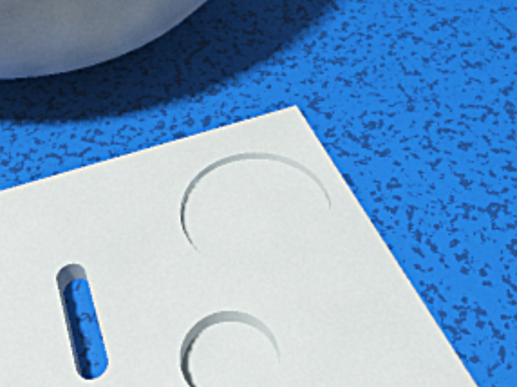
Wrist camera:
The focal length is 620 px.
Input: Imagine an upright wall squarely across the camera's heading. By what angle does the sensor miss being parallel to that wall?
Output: Roughly 51°.
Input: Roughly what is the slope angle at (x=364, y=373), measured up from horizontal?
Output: Roughly 0°.
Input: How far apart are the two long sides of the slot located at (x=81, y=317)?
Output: Roughly 0.8 cm.
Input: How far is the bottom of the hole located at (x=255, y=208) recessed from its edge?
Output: Roughly 0.3 cm.
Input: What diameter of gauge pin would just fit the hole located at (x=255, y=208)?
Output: Roughly 4.5 cm.
